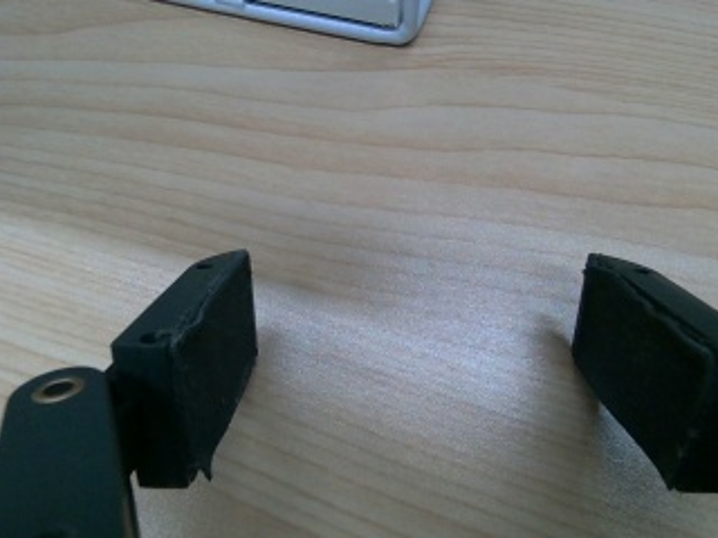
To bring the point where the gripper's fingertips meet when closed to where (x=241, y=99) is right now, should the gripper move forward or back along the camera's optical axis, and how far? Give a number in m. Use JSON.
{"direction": "forward", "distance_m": 0.030}

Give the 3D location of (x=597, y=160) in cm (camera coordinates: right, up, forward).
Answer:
(6.5, 2.9, 12.9)

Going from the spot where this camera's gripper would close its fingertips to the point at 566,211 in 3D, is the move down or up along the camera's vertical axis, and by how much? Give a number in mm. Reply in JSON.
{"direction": "up", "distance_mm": 21}

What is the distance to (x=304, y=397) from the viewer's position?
0.332 feet

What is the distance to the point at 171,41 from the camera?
15.5 cm

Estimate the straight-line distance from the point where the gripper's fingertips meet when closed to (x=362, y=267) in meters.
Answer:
0.01

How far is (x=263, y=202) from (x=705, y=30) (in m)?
0.15

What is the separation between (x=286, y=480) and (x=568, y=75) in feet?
0.45

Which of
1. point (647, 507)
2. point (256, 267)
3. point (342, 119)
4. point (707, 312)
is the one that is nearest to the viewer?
point (707, 312)

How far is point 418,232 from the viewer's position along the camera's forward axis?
11.9 cm

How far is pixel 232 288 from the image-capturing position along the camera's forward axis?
0.08 meters

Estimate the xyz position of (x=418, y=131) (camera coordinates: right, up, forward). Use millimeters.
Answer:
(17, 38, 135)

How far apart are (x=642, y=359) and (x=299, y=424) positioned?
0.208 ft

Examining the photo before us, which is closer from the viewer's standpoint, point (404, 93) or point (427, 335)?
point (427, 335)

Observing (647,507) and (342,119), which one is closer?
(647,507)

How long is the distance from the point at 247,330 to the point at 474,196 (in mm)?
68

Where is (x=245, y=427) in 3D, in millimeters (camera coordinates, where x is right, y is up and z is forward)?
(-23, -32, 98)

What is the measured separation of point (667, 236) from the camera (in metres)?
0.12

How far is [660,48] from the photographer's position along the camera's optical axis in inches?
5.91

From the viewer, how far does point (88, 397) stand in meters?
0.06

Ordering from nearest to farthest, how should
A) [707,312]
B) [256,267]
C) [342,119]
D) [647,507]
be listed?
1. [707,312]
2. [647,507]
3. [256,267]
4. [342,119]

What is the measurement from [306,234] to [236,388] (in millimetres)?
47

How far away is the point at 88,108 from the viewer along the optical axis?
0.14 metres

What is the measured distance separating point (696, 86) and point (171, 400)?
16.5 cm

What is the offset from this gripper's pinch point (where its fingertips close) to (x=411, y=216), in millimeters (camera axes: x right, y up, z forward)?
(0, 20, 10)

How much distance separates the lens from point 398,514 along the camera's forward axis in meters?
0.09

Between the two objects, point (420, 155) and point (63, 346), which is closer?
point (63, 346)
